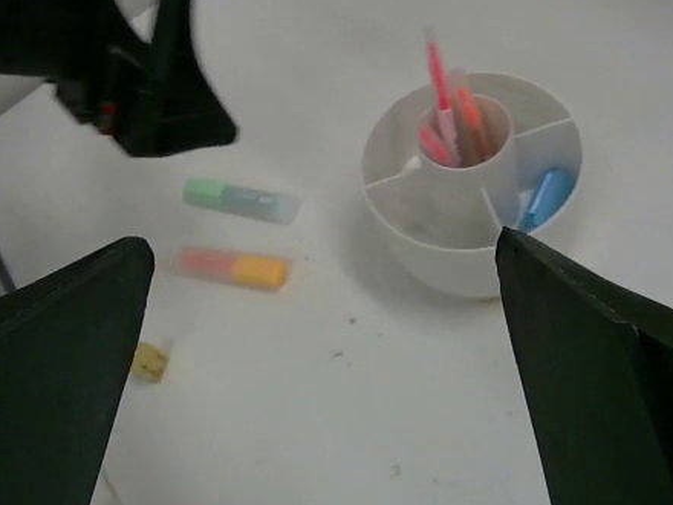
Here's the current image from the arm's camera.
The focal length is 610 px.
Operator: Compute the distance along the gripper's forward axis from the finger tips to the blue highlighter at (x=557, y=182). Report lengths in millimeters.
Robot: About 173 mm.
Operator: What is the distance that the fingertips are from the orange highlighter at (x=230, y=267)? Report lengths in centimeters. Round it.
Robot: About 36 cm.
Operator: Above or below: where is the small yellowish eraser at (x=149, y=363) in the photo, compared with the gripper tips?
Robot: Below.
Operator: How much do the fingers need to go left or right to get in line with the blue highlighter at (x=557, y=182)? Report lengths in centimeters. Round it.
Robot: Right 15 cm.
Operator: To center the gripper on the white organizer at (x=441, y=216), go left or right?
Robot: Right.
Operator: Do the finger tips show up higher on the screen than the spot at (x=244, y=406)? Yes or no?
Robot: Yes.
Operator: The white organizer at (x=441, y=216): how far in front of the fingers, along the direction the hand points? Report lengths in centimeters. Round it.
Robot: About 16 cm.
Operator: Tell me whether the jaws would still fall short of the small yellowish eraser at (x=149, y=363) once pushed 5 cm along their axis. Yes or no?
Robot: Yes.
